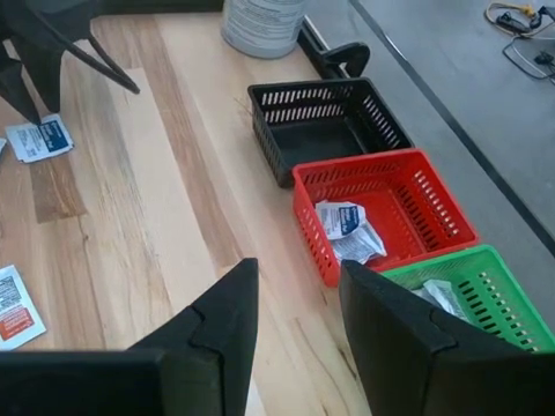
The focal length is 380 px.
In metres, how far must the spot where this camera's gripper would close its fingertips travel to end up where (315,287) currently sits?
0.244

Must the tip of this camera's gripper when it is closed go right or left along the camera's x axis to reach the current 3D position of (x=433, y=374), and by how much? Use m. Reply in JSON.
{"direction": "right", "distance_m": 0.018}

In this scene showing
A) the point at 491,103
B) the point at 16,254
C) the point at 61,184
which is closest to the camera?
the point at 16,254

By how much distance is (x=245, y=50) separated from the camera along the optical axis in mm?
495

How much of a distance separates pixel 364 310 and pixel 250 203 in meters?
0.296

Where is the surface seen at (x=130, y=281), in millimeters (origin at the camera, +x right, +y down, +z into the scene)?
(-122, 61, 306)

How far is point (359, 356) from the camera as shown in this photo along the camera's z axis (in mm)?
90

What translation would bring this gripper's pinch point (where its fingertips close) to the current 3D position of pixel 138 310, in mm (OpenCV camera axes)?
(-118, 63, 186)

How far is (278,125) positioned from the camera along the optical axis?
0.439 meters

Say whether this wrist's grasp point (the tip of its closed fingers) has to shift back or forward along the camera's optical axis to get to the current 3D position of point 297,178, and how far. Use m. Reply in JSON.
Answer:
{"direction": "forward", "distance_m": 0.225}

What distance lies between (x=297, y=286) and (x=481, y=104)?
2330 mm

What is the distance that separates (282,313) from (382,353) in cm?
25.6

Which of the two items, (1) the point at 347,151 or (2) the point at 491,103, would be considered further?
(2) the point at 491,103

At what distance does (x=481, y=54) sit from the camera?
2.573 m

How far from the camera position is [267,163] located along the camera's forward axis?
1.344 ft

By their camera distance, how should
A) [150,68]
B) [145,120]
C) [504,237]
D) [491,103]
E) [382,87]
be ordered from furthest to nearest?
[491,103]
[382,87]
[504,237]
[150,68]
[145,120]

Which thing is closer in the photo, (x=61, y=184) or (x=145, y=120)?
(x=61, y=184)

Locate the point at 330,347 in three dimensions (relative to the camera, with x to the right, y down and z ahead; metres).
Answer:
(0.044, 0.118, 0.320)

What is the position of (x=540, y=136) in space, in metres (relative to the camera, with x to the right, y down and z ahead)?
(1.518, -0.411, 2.211)

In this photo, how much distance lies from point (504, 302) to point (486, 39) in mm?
2977

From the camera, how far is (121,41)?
17.96 inches

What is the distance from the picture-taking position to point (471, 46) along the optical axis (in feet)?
8.537

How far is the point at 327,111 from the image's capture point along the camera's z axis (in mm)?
461

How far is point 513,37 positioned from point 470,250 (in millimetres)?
3200

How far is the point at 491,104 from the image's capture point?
2.265 m

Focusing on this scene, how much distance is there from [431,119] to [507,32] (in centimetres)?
145.5

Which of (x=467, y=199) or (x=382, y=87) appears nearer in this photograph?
(x=467, y=199)
